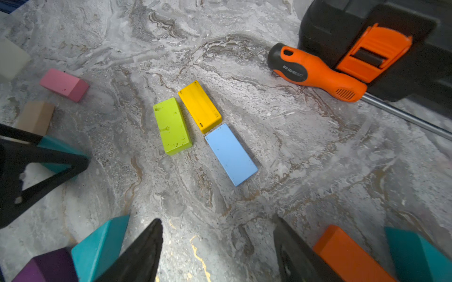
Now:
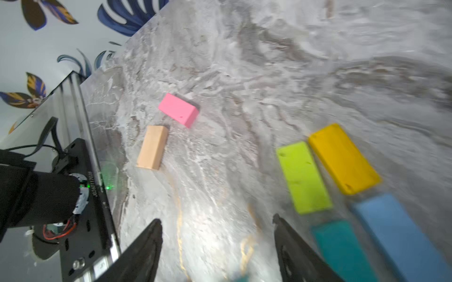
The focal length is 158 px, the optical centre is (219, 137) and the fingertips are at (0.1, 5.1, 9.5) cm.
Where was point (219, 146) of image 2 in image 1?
[108, 114]
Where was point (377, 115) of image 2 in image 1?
[227, 75]
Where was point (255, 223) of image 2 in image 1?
[137, 172]
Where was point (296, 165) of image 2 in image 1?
[166, 116]
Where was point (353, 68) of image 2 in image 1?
[215, 42]
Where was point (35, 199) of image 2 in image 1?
out of view
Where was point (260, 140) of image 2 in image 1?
[144, 104]
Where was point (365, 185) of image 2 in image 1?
[212, 122]
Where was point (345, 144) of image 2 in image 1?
[201, 94]
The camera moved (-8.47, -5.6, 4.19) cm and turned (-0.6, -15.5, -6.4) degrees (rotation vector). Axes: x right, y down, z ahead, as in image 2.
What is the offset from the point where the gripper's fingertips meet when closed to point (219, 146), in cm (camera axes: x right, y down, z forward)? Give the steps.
Same point in image 1: (108, 114)
Lens distortion: small
Without the rotation = (108, 114) rotated by (0.6, 15.5, 6.4) degrees = (165, 107)
Parallax in x = 165 - 219 = -54 px
Pixels from centre = 165 - 219 = -54 px
Depth = (focal length * move right - pixels from centre * move ahead) / parallax = (158 * (-8.47) - (-54) * 4.19) / (-54) = (-1338.26 - (-226.26)) / (-54) = -1112 / (-54) = 20.6 cm
Right of the camera ~ 0.1 cm
Down from the camera ~ 1.0 cm
Offset = (right, down, depth) - fingertips = (0.1, 1.0, 20.6) - (0.1, 5.1, 9.5) = (0.0, -4.1, 11.1) cm
Between the fingers? no
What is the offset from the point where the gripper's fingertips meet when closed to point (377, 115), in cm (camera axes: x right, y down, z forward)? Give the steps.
Same point in image 1: (227, 75)
Lens distortion: small
Without the rotation = (227, 75) rotated by (0.6, 15.5, 6.4) degrees = (279, 73)
Parallax in x = 279 - 377 = -98 px
Pixels from centre = 279 - 219 = 60 px
Depth = (focal length * move right - pixels from centre * move ahead) / parallax = (158 * (-8.47) - 60 * 4.19) / (-98) = (-1338.26 - 251.4) / (-98) = -1589.66 / (-98) = 16.2 cm
Right of the camera ~ 16.3 cm
Down from the camera ~ -2.1 cm
Offset = (right, down, depth) - fingertips = (16.3, -2.1, 16.2) - (0.1, 5.1, 9.5) = (16.2, -7.2, 6.7) cm
Between the fingers? no
